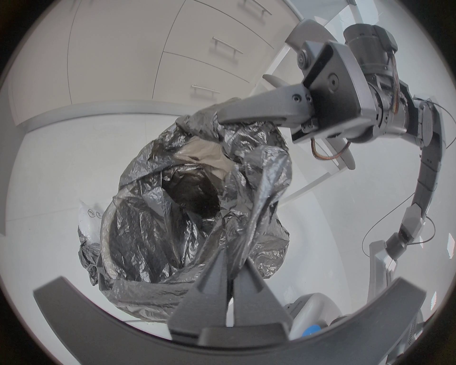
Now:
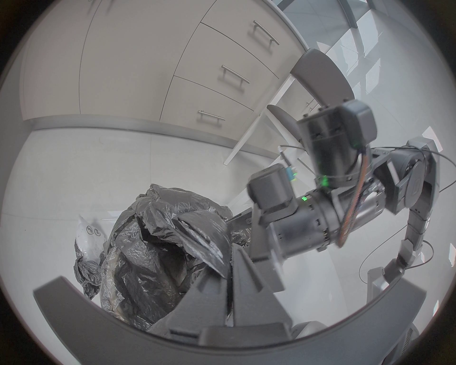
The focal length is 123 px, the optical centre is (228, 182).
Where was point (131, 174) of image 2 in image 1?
[129, 155]
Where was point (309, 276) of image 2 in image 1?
[311, 248]
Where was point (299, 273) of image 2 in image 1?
[301, 245]
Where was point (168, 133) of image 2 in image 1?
[162, 112]
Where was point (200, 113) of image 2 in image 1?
[194, 87]
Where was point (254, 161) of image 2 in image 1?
hidden
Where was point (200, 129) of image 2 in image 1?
[195, 104]
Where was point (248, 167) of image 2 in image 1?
hidden
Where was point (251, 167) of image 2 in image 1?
hidden
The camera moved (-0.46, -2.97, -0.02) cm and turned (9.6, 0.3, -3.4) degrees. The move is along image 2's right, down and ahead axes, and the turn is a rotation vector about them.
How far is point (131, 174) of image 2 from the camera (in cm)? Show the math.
Match in image 1: (129, 155)
Lens distortion: too large to triangulate
Estimated depth: about 39.8 cm
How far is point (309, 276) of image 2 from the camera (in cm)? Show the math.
Match in image 1: (311, 248)
Lens distortion: too large to triangulate
Estimated depth: about 59.1 cm
